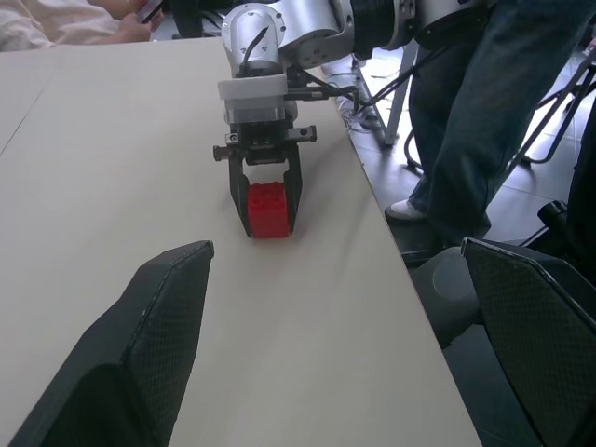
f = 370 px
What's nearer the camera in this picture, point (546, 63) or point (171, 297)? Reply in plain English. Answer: In the comparison between point (546, 63) and point (171, 297), the closer to the camera is point (171, 297).
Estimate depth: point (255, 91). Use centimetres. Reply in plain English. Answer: In camera coordinates, point (255, 91) has a depth of 27.3 centimeters.
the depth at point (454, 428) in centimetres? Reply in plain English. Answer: The camera sees point (454, 428) at a depth of 23.6 centimeters.
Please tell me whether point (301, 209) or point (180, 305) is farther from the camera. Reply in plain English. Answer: Of point (301, 209) and point (180, 305), the one with the larger depth is point (301, 209).
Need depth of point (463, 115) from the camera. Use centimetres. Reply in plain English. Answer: The z-distance from the camera to point (463, 115) is 76.9 centimeters.
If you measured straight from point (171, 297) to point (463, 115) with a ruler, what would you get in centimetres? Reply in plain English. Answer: The real-world distance between point (171, 297) and point (463, 115) is approximately 82.8 centimeters.
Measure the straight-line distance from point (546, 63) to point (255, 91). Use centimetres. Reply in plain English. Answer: Measured point to point, point (546, 63) and point (255, 91) are 63.9 centimeters apart.
